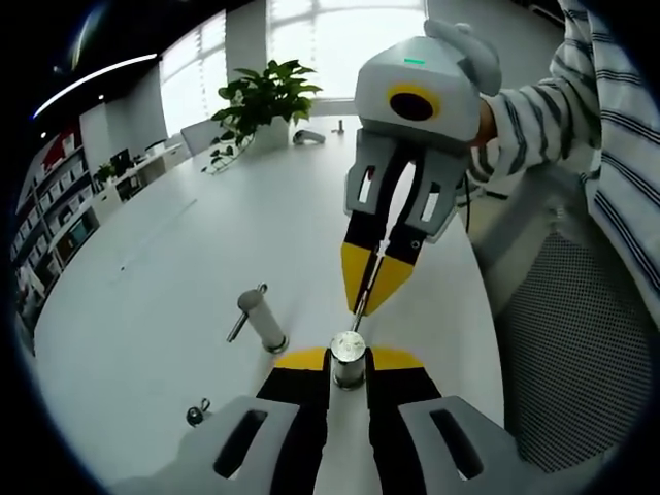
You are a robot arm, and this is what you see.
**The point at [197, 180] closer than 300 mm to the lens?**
nope

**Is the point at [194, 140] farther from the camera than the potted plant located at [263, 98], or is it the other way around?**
the point at [194, 140]

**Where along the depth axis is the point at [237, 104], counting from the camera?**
roughly 617 mm

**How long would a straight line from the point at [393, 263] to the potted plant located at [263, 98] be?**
roughly 782 mm

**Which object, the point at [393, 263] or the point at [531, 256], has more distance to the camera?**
the point at [531, 256]

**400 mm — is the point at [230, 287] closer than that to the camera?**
yep

